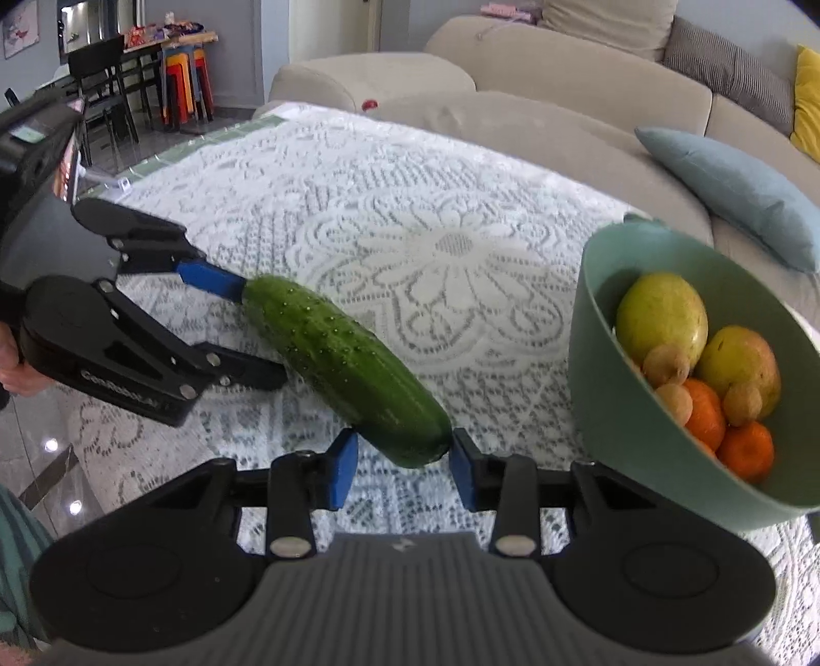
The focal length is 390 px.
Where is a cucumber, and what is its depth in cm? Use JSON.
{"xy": [365, 384], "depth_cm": 13.5}
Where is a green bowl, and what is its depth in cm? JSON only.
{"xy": [624, 426], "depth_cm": 12.5}
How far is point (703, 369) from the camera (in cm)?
18.4
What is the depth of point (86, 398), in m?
0.179
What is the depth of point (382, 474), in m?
0.171
